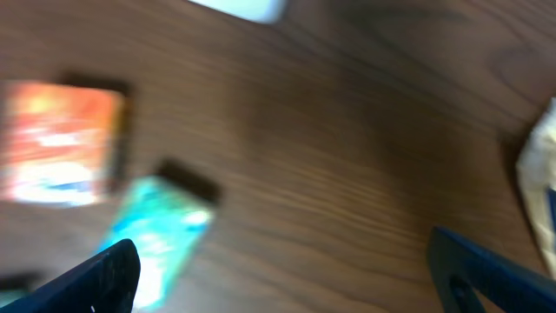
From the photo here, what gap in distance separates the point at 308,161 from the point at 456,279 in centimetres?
15.5

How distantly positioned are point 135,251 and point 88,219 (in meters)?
0.145

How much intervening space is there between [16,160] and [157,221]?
0.296 feet

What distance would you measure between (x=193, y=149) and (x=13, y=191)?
10.9 cm

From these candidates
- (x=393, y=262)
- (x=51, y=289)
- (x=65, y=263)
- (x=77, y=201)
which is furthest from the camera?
(x=393, y=262)

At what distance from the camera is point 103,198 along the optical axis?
202mm

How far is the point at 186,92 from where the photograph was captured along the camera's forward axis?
0.212 m

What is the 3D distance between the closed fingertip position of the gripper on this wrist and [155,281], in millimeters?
121

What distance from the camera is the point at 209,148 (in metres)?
0.215

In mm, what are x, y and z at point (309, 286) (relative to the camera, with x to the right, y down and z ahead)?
(28, 106, 227)

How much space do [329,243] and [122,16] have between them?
0.772ft

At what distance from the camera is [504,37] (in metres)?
0.261

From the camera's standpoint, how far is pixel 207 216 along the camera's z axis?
189mm

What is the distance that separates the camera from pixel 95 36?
20.2 centimetres

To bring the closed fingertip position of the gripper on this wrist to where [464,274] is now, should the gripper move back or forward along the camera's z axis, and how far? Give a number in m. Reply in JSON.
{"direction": "back", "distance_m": 0.022}

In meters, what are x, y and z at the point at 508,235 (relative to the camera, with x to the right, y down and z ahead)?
(0.217, 0.075, 0.260)

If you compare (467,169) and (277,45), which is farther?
(467,169)

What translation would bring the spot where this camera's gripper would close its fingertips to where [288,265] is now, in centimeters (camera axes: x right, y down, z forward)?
(1.1, 5.3, 13.0)

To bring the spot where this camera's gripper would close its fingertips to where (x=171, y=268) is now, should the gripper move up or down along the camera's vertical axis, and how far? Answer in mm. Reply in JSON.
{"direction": "down", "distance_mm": 37}

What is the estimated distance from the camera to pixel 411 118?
244 millimetres

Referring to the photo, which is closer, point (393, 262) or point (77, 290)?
point (77, 290)

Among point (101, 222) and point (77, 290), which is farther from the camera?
point (101, 222)

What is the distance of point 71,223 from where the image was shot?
0.199 metres

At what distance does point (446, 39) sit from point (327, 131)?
5.58 inches

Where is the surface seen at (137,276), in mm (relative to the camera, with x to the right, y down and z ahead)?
(-44, 38, 88)

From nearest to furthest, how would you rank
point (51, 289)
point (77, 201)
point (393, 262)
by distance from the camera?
point (51, 289), point (77, 201), point (393, 262)

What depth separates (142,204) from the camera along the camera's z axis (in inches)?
7.07
